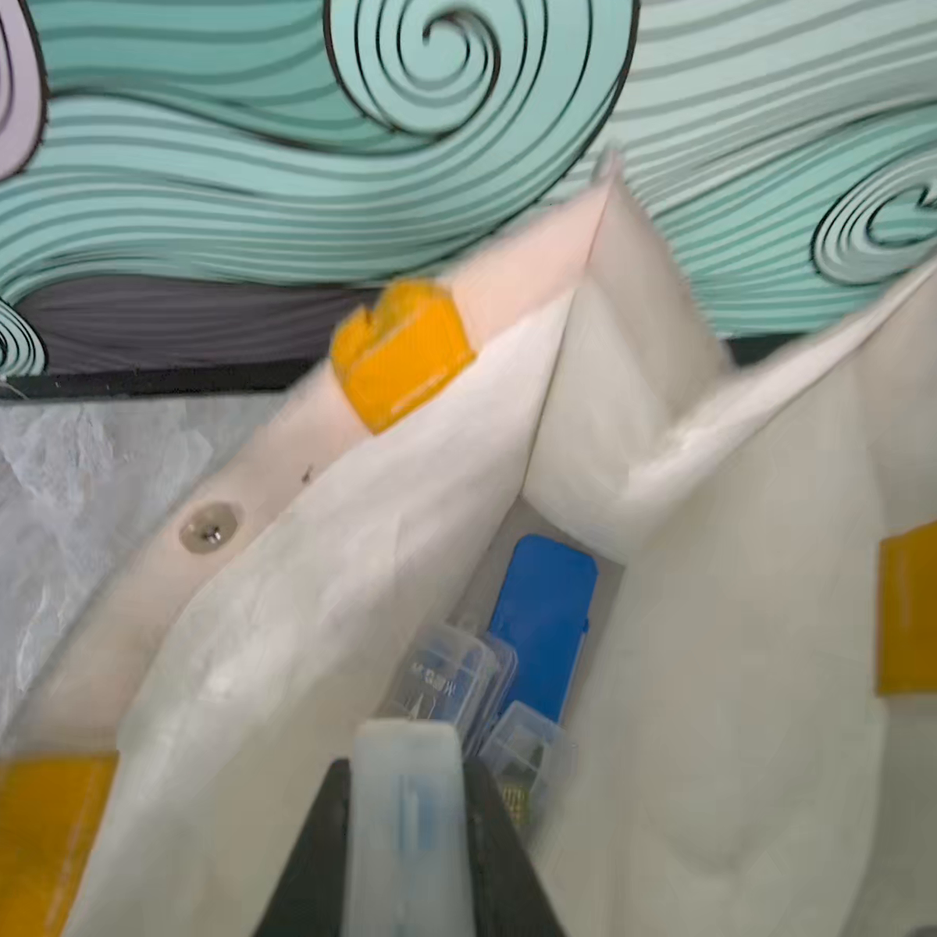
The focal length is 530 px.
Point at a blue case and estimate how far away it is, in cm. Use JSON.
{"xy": [538, 622], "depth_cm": 29.9}
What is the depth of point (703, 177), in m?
0.292
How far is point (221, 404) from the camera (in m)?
0.396
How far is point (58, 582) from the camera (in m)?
0.353
